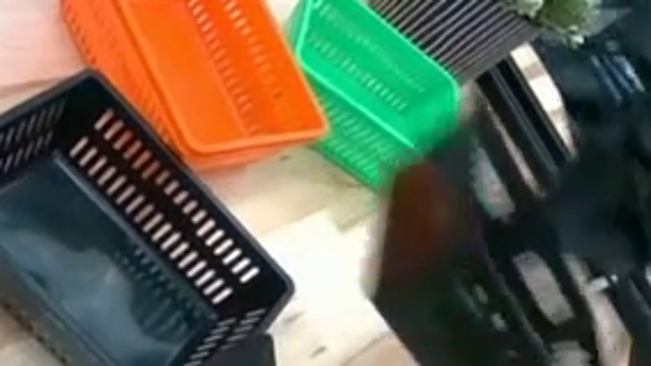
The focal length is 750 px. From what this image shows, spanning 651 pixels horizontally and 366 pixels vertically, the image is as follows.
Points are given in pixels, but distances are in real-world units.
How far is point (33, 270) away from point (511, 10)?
17.85 inches

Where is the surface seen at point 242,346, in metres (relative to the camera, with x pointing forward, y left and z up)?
(0.100, 0.011, -0.022)

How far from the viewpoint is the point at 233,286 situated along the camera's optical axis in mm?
406

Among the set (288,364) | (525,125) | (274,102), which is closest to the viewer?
(288,364)

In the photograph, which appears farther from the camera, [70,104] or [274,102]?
[274,102]

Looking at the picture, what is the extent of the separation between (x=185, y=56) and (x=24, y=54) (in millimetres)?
106

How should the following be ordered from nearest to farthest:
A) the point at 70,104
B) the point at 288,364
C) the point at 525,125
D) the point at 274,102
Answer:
the point at 70,104, the point at 288,364, the point at 274,102, the point at 525,125

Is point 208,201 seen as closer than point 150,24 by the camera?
Yes

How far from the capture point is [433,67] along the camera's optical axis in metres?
0.621

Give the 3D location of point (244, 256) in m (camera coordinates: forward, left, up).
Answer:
(0.394, 0.041, -0.039)

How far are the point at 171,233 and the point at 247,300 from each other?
0.177 feet

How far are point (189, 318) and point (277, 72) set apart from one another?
0.172 m

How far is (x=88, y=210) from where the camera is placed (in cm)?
41.0

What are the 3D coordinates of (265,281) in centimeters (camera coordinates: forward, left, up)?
(39.5, 3.1, -5.3)

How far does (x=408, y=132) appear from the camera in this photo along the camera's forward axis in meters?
0.636

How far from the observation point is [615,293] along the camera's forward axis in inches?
30.60

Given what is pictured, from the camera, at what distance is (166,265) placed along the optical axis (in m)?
0.419

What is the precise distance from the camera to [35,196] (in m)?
0.394

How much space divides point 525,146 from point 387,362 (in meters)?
0.382

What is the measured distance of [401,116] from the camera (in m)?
0.645

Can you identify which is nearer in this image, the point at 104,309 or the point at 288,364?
the point at 104,309

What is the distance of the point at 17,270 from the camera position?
32.0cm

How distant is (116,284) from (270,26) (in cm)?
19.7
